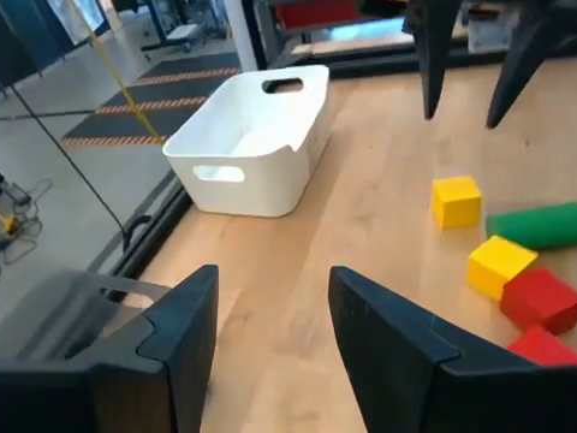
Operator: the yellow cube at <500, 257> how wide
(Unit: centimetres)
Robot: 4.0 cm
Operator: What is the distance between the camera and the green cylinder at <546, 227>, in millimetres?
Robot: 276 mm
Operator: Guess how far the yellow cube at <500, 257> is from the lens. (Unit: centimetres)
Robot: 26.0 cm
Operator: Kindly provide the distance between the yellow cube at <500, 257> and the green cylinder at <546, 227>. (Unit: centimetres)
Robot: 5.0 cm
